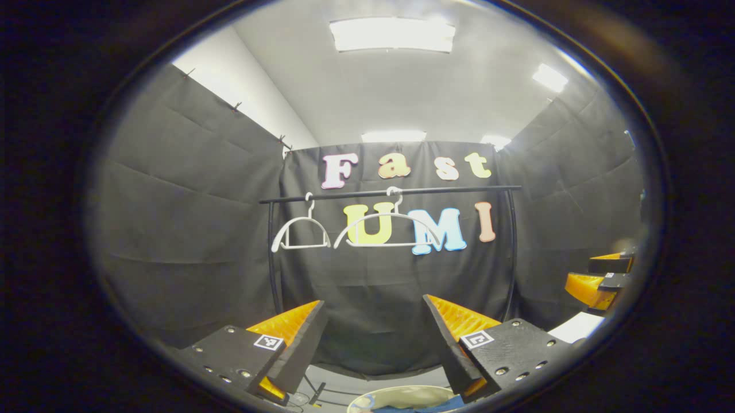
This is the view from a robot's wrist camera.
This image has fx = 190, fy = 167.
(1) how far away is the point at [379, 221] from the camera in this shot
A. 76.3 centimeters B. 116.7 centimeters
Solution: B. 116.7 centimeters
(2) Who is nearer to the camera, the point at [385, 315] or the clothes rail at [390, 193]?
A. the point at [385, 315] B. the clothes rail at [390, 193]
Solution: B. the clothes rail at [390, 193]
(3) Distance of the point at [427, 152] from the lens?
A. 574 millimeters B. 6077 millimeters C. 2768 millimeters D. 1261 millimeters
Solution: D. 1261 millimeters
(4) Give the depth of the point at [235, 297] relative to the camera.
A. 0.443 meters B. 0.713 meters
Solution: B. 0.713 meters
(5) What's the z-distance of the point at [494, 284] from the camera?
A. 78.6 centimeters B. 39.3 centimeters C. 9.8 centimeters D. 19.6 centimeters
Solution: A. 78.6 centimeters
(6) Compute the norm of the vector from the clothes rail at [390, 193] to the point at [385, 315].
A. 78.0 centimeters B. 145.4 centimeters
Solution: A. 78.0 centimeters
